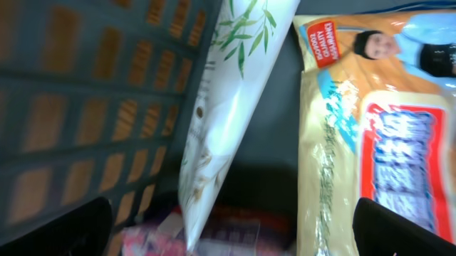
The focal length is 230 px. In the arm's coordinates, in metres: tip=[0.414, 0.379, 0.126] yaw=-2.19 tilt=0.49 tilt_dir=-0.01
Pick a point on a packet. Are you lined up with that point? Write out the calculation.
Packet: pixel (254, 22)
Where the gripper would land: (262, 162)
Error right in the picture: about 0.002 m
Error up in the picture: about 0.092 m
Picture right, in the arm's axes = (cos(yaw), sin(yaw)) = (cos(-2.19), sin(-2.19)) = (-0.580, -0.814)
Picture up, in the arm's axes = (-sin(yaw), cos(yaw)) = (0.814, -0.580)
Move = error right * picture right + error up * picture up = 0.002 * (-0.580, -0.814) + 0.092 * (0.814, -0.580) = (0.074, -0.055) m
New position = tip + move = (0.414, 0.379) + (0.074, -0.055) = (0.488, 0.324) m
Length of the move = sqrt(0.074^2 + (-0.055)^2) = 0.092 m
Lined up (within 0.02 m)? 0.092 >= 0.02, so no
